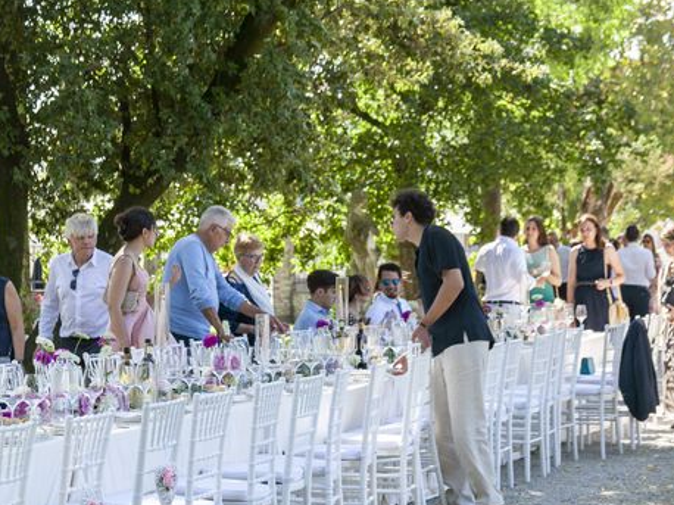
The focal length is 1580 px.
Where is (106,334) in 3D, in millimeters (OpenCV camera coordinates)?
(-1353, 484, 9266)

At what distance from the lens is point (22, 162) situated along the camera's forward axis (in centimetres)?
1488

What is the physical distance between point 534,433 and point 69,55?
5.38 m

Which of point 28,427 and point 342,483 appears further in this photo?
point 342,483

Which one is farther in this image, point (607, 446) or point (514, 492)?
point (607, 446)

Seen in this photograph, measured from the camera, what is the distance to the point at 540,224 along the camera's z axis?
16916 millimetres

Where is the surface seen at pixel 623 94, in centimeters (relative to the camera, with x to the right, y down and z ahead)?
(518, -285, 2859)

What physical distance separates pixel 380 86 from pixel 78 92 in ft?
20.0

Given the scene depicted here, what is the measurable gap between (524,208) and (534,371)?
1655 cm

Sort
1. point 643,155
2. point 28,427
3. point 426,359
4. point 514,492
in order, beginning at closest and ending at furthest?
point 28,427, point 426,359, point 514,492, point 643,155

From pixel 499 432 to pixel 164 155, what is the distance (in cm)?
498

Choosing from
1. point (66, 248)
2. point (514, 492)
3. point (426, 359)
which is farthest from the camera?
point (66, 248)

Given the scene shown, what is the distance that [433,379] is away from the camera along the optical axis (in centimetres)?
944

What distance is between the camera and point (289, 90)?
14.8 metres

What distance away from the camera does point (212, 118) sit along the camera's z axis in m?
14.6

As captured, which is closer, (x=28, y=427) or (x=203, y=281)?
(x=28, y=427)

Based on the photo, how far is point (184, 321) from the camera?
10.5 m

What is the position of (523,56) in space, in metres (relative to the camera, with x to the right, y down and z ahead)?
(2.89, -3.04, 24.48)

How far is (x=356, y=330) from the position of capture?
431 inches

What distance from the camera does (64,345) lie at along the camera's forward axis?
10.1 meters

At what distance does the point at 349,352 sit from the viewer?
1040 cm

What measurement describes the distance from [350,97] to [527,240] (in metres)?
3.13

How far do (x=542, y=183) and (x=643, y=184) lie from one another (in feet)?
45.1
